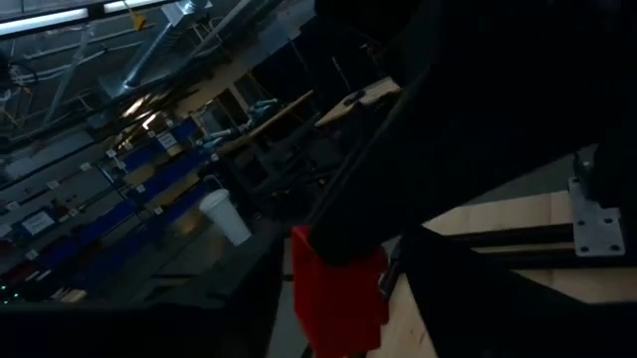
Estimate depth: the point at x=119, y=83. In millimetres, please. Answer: Approximately 5656 mm
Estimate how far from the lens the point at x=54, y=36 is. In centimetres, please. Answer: Approximately 414.9 cm
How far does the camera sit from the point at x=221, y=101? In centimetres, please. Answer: Approximately 544.5 cm
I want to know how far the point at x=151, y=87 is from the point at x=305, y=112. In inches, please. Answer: Approximately 131.8 in
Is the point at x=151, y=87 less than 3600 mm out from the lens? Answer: No
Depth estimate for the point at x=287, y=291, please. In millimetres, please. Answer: Approximately 2482 mm
